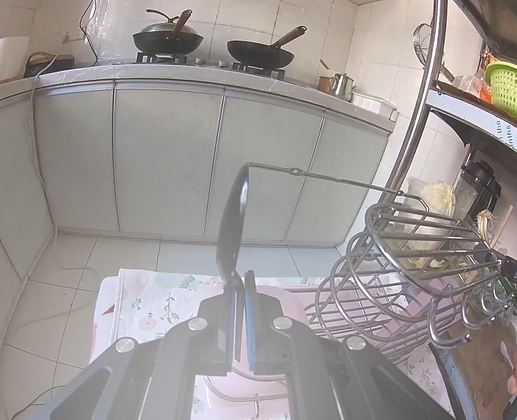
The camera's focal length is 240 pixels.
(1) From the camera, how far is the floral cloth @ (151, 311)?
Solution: 26.2 cm
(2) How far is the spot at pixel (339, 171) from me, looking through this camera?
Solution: 102.2 cm
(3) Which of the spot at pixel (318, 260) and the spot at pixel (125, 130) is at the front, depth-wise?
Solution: the spot at pixel (125, 130)
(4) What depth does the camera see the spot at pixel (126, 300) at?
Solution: 25.4 cm
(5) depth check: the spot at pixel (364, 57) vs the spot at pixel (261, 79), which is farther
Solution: the spot at pixel (364, 57)
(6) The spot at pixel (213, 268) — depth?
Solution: 100.2 cm
